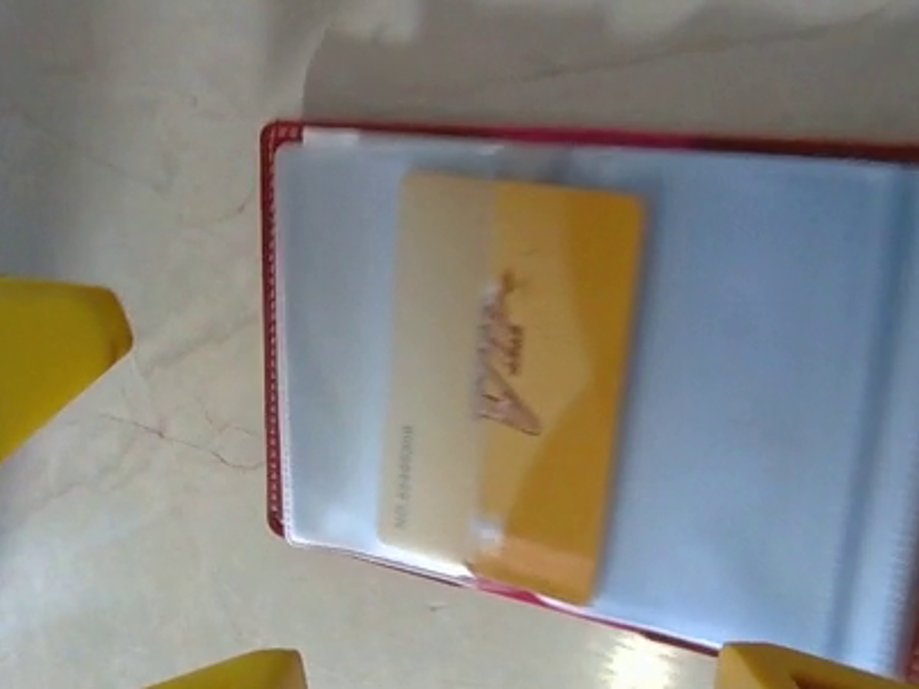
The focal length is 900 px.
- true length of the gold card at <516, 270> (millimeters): 85
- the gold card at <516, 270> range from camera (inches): 7.1
